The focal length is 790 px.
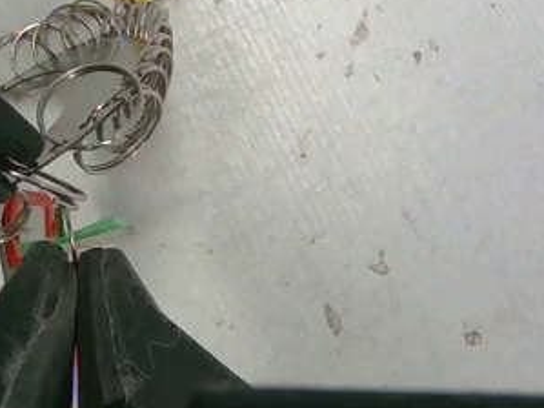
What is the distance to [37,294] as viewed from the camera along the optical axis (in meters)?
0.107

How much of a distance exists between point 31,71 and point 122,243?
68 mm

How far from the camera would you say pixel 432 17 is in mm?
281

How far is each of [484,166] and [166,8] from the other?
11.9 centimetres

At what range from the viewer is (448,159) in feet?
0.922

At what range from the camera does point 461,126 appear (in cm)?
28.1

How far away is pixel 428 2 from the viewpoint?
28.1cm

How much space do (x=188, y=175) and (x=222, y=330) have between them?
5.4cm

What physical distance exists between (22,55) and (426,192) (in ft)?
0.477

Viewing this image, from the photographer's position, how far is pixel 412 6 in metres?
0.280

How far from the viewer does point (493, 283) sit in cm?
28.2

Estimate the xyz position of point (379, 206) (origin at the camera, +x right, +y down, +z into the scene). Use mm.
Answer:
(34, 1, 279)

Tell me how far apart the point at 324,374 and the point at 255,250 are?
47 mm

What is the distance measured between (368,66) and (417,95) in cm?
1.9

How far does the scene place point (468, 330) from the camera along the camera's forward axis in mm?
281

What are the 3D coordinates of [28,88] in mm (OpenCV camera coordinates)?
(-85, -41, 267)

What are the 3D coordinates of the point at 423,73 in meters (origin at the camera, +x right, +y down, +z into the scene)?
(0.049, -0.044, 0.280)

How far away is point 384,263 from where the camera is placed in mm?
279
